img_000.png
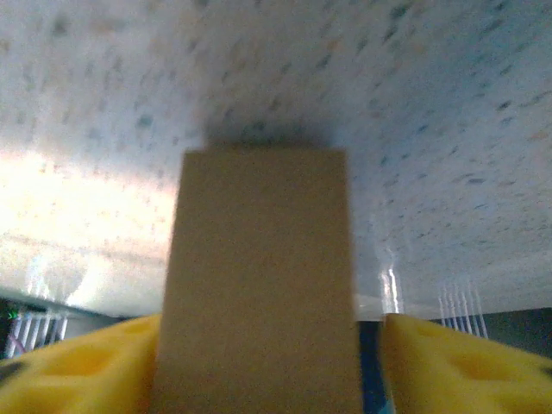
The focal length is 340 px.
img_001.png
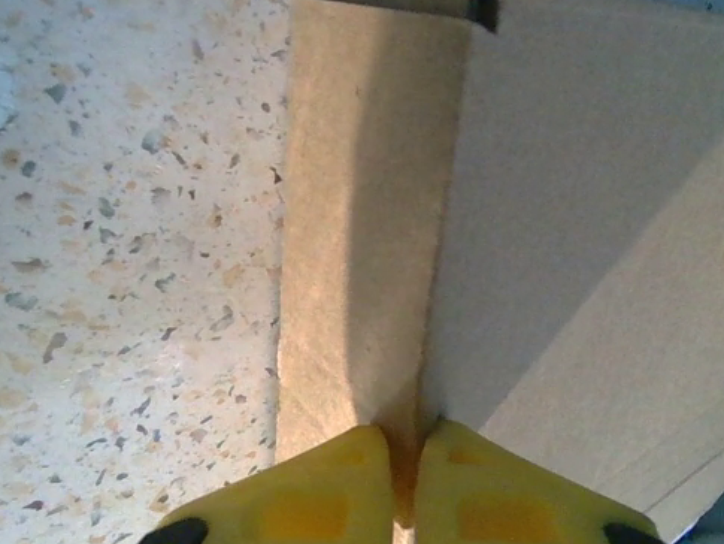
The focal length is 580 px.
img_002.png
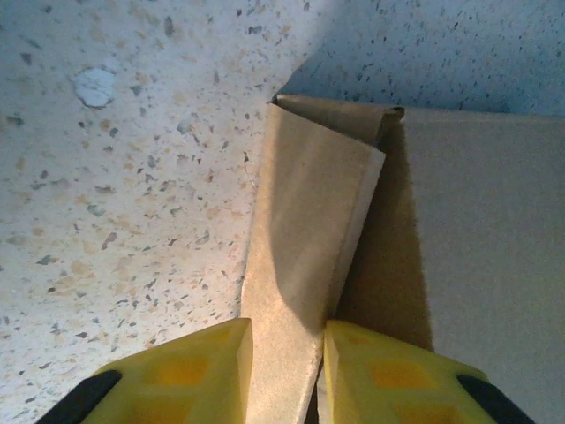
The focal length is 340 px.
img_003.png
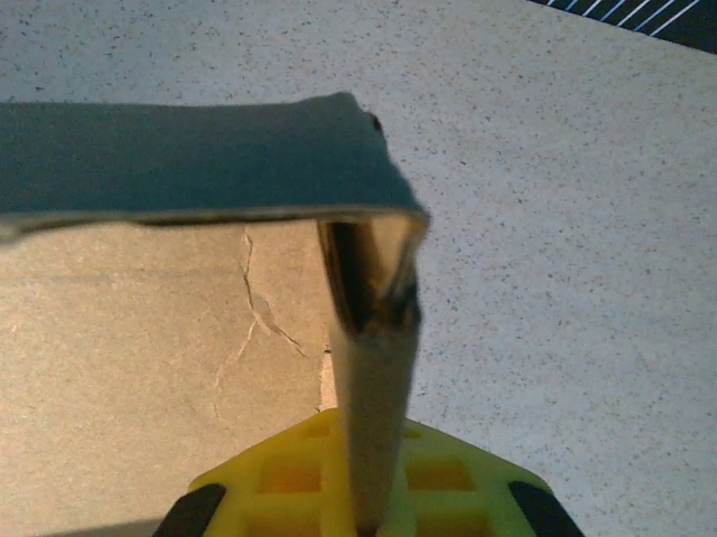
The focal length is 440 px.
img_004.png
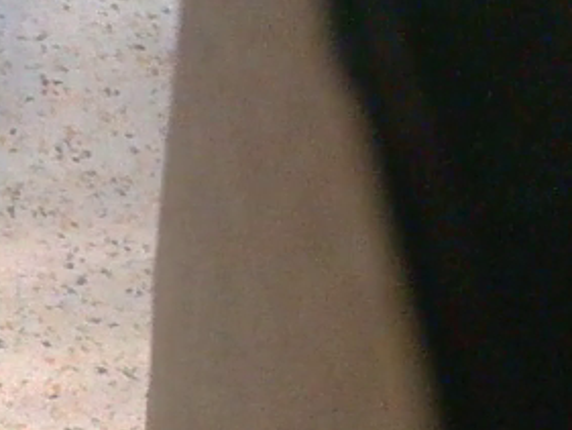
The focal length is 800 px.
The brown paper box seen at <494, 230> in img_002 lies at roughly 9.4 centimetres from the camera.
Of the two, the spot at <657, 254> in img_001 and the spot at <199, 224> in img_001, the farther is the spot at <657, 254> in img_001.
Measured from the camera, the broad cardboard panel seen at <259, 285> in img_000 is 7.1 centimetres away.
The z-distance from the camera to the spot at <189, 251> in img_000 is 7.4 centimetres.
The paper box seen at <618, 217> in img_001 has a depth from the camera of 10.0 centimetres.
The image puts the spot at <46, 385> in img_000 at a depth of 5.8 centimetres.
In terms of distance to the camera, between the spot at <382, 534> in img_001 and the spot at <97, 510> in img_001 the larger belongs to the spot at <97, 510> in img_001.
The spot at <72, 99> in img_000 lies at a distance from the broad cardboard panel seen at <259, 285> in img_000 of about 5.9 centimetres.
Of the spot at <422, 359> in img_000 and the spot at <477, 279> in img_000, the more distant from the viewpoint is the spot at <477, 279> in img_000.
